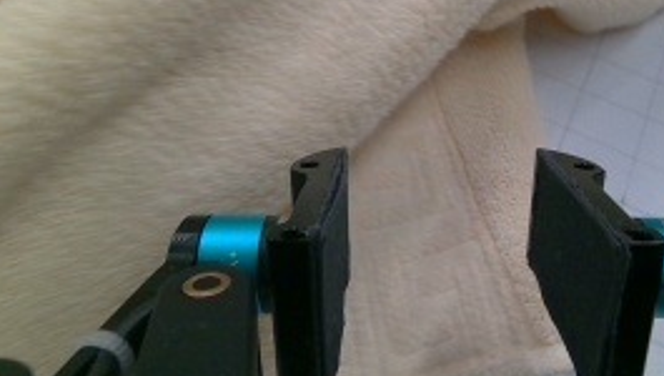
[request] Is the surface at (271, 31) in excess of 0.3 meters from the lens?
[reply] No.
